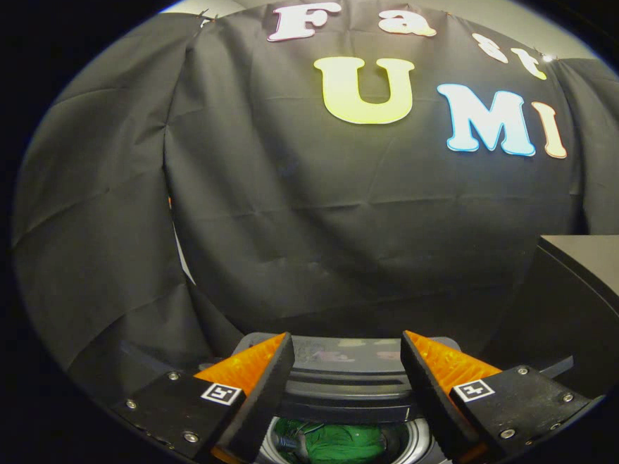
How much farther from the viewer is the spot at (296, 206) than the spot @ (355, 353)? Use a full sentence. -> Compared with the spot @ (355, 353), the spot at (296, 206) is farther from the lens by 37.2 cm.
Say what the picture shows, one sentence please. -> A gripper's two fingers point towards a grey object with a round opening holding something green, in front of a black backdrop with colourful letters.
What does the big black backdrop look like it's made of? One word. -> Fabric
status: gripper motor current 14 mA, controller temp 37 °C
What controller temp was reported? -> 37 °C
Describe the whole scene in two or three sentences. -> A wide fisheye view shows two dark gripper fingers with orange parts and square black-and-white markers reaching in from the bottom. Between them is a grey object with a round, pale-rimmed opening that has something green inside. Behind is a wrinkled black backdrop with colourful letters spelling "Fast UMI".
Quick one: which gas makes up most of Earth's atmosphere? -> Nitrogen
